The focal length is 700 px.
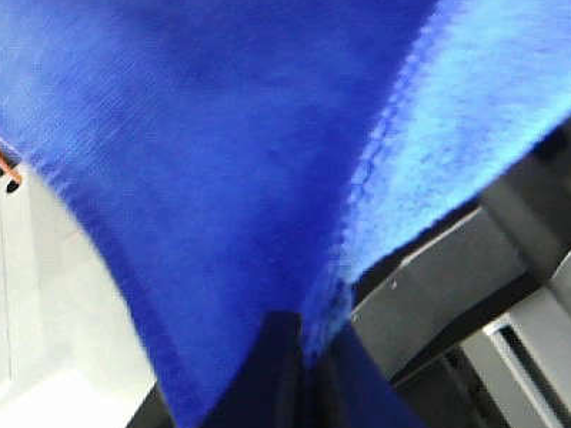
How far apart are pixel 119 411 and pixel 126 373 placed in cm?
4.5

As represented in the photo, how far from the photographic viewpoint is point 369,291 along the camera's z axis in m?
0.310

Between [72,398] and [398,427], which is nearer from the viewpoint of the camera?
[398,427]

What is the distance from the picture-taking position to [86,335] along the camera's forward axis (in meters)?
0.822

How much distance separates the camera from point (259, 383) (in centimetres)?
9.3

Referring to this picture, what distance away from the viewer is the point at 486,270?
33.3 cm

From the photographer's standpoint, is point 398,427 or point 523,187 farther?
point 523,187

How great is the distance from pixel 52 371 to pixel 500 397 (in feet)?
1.634

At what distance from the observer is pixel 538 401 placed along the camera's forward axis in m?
0.364

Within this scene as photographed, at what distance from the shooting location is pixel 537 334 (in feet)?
1.137

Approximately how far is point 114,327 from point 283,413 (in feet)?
2.674

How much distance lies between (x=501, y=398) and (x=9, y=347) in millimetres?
560

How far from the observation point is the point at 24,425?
769 millimetres

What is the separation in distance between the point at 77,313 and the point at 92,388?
0.105 metres

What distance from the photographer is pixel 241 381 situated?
9.3 centimetres

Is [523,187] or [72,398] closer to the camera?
[523,187]

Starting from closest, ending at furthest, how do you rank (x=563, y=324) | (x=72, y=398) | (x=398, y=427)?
1. (x=398, y=427)
2. (x=563, y=324)
3. (x=72, y=398)

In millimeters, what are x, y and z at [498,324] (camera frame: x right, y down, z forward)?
(114, 59, 377)

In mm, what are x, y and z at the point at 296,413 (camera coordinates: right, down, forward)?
(1, 25, 91)

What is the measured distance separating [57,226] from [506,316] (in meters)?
0.683

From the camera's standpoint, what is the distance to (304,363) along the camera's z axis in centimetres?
10.1

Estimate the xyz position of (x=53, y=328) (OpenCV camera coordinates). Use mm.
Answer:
(-254, 125, 791)

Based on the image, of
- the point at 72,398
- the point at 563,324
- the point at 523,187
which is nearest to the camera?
the point at 523,187
